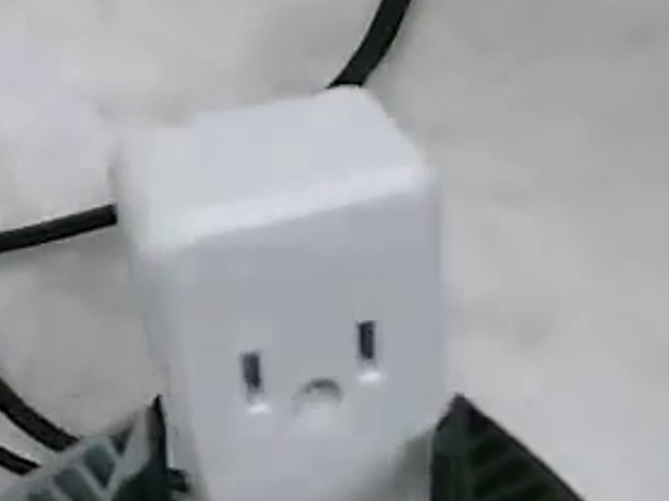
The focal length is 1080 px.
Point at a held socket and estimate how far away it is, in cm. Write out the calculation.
Position in the image: (294, 352)
Endpoints: (159, 363), (444, 300)
Span in the image = √((444 − 159)² + (363 − 300)²) = 292 px
Real span ≈ 3.2 cm
Distance from the camera = focal length × real span ÷ span in the image = 1080 × 3.2 ÷ 292 = 11.8 cm
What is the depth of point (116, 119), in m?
0.19
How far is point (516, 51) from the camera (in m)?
0.17
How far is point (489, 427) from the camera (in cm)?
12.2
